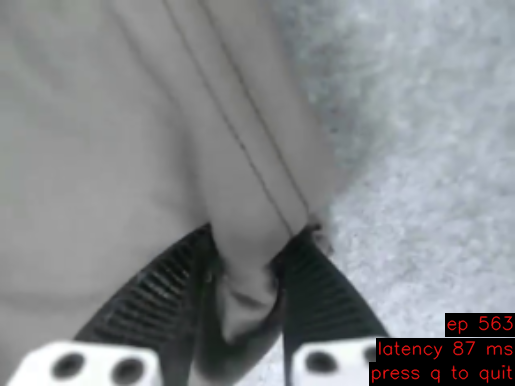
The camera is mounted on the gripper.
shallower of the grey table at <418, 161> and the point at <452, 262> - the grey table at <418, 161>
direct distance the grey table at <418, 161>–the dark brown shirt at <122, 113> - 3.4 inches
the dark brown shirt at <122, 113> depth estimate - 4.1 inches
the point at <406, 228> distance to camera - 4.8 inches
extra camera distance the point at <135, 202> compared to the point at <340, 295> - 1.0 inches
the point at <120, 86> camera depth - 3.9 inches
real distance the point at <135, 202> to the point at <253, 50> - 2.4 inches
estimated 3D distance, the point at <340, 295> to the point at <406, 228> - 1.6 inches
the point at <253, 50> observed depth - 3.6 inches
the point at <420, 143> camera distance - 4.1 inches
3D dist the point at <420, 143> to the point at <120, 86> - 3.4 inches
